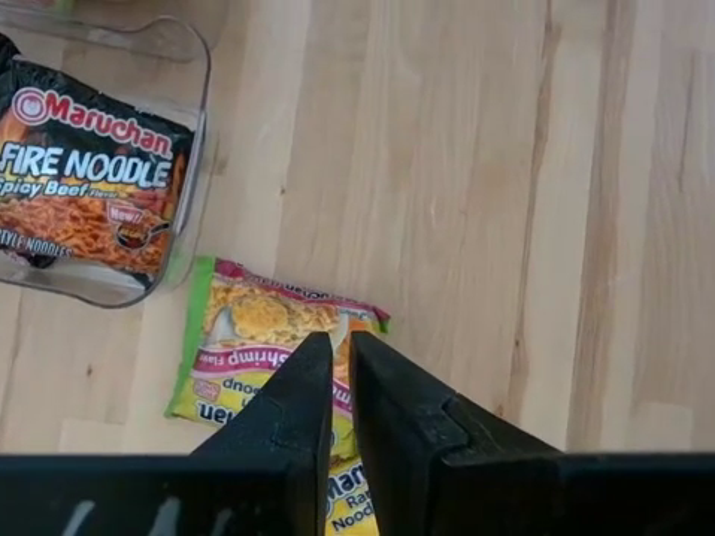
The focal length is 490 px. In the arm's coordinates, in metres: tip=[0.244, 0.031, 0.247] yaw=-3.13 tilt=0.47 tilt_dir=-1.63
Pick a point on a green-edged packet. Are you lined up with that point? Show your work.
Green-edged packet: pixel (264, 341)
Where the gripper would land: (300, 338)
Offset right in the image ~ -0.026 m
Offset up in the image ~ -0.001 m
Image right, in the arm's axes = (cos(yaw), sin(yaw)) = (cos(-3.13), sin(-3.13)) = (-1.000, -0.012)
Image up, in the arm's axes = (-sin(yaw), cos(yaw)) = (0.012, -1.000)
Move = offset right * image right + offset up * image up = -0.026 * (-1.000, -0.012) + (-0.001) * (0.012, -1.000) = (0.026, 0.001) m
Target = tip + move = (0.244, 0.031) + (0.026, 0.001) = (0.270, 0.032) m
Distance to move = sqrt(0.026**2 + 0.001**2) = 0.026 m
Lined up (within 0.02 m)? 0.026 >= 0.02, so no
